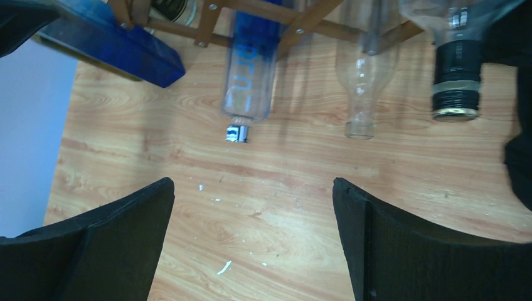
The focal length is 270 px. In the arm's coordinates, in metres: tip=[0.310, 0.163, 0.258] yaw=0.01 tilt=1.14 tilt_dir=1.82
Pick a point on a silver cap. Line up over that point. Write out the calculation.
Silver cap: pixel (237, 131)
Going straight down, the gripper lands at: (340, 198)
Offset right in the image ~ -0.108 m
Offset up in the image ~ 0.083 m
Image right, in the arm's axes = (cos(yaw), sin(yaw)) = (cos(0.01), sin(0.01)) = (1.000, 0.010)
Image up, in the arm's axes = (-sin(yaw), cos(yaw)) = (-0.010, 1.000)
Move = offset right * image right + offset up * image up = -0.108 * (1.000, 0.010) + 0.083 * (-0.010, 1.000) = (-0.109, 0.082) m
Goal = tip + move = (0.310, 0.163) + (-0.109, 0.082) = (0.201, 0.245) m
Length of the move = sqrt((-0.109)**2 + 0.082**2) = 0.136 m
Lined up already (within 0.02 m)? 0.136 >= 0.02, so no
